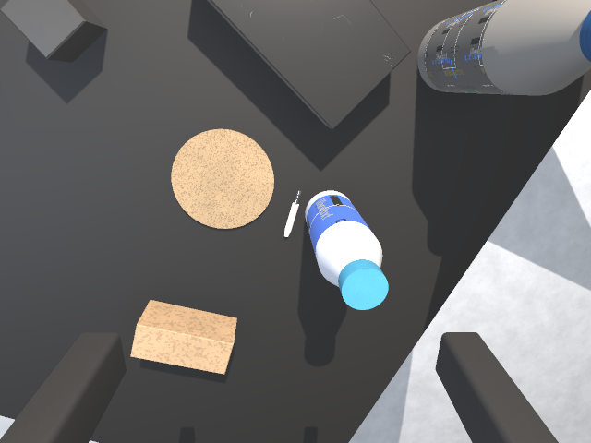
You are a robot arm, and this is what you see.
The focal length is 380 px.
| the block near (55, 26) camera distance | 28 cm |
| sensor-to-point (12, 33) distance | 31 cm |
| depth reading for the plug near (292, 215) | 37 cm |
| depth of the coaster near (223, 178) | 36 cm |
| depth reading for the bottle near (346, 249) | 26 cm |
